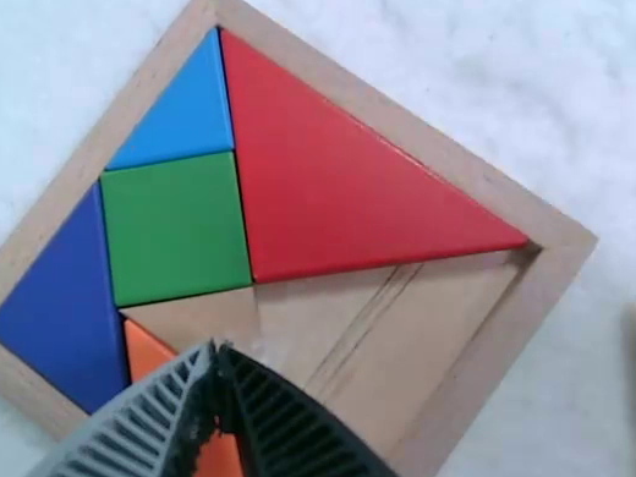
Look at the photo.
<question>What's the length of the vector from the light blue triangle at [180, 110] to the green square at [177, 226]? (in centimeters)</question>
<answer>3.1 centimeters</answer>
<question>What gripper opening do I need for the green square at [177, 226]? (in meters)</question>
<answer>0.035 meters</answer>
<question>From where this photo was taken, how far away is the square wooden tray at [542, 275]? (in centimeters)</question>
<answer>13.8 centimeters</answer>
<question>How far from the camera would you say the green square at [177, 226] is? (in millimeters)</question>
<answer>141 millimeters</answer>
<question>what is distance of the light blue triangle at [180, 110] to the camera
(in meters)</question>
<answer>0.144 meters</answer>
